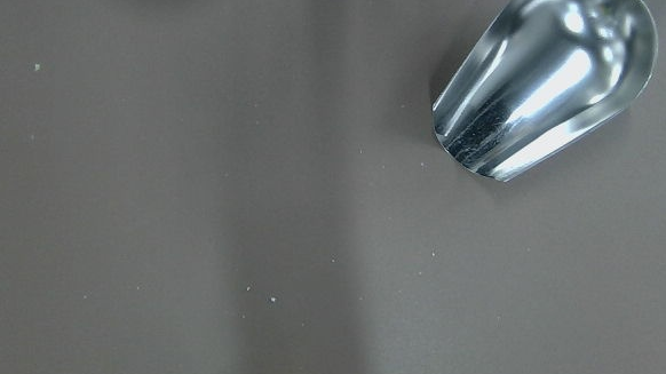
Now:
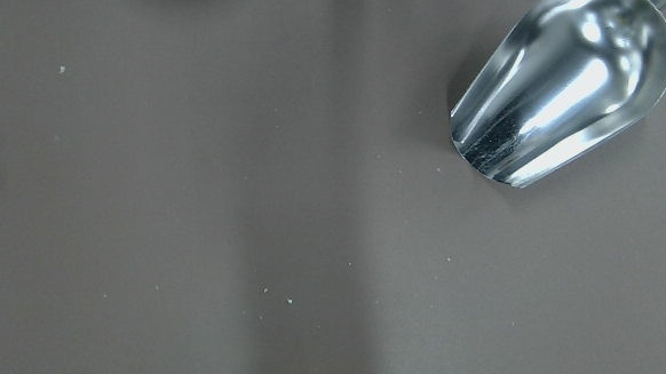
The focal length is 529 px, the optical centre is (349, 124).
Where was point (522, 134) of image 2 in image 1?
[506, 127]
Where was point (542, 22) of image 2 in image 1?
[525, 12]
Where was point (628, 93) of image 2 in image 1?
[612, 83]
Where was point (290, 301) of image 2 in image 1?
[273, 299]
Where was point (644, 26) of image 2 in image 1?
[627, 16]
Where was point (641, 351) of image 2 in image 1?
[627, 343]
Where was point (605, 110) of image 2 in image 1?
[589, 101]
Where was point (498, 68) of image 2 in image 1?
[480, 59]
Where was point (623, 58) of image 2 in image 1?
[606, 49]
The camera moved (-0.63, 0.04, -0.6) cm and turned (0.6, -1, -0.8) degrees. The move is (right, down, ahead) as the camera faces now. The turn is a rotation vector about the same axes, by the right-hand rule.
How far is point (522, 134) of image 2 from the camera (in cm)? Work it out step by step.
Same point in image 1: (506, 127)
Lens distortion: small
Without the rotation = (506, 127) rotated by (-0.6, 1, 0.8) degrees = (516, 135)
Shift in x = 516 - 522 = -6 px, too small to triangulate
Depth: about 35.0 cm
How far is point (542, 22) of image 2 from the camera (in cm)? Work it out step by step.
Same point in image 1: (525, 12)
Lens distortion: small
Without the rotation = (525, 12) rotated by (-0.6, 1, 0.8) degrees = (536, 20)
Shift in x = 536 - 542 = -6 px, too small to triangulate
Depth: about 34.0 cm
